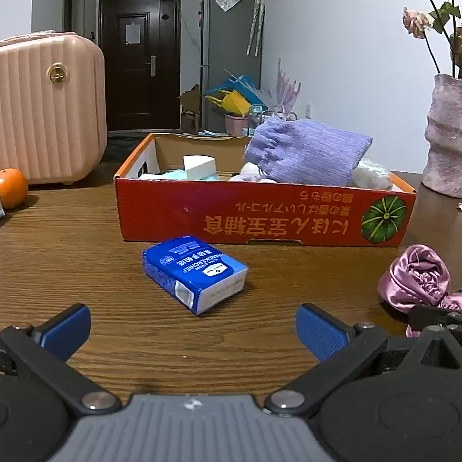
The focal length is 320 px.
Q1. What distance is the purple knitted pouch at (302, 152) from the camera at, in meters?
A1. 0.328

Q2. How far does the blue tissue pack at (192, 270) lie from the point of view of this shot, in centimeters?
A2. 24.6

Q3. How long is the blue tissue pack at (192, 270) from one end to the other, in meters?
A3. 0.080

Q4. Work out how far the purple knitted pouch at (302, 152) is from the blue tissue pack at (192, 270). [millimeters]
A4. 183

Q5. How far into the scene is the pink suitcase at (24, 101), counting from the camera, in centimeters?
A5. 40.0

